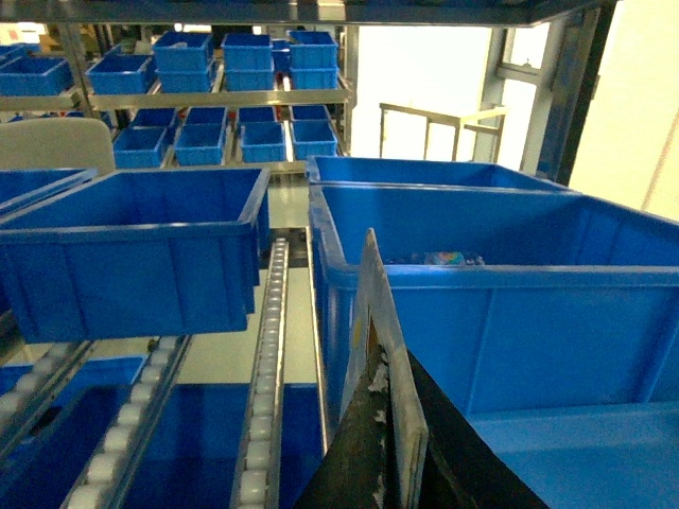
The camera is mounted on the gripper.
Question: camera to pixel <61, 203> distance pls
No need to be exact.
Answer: roughly 65 cm

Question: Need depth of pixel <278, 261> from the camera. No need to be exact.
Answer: roughly 90 cm

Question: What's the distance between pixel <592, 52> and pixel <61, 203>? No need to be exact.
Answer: roughly 89 cm

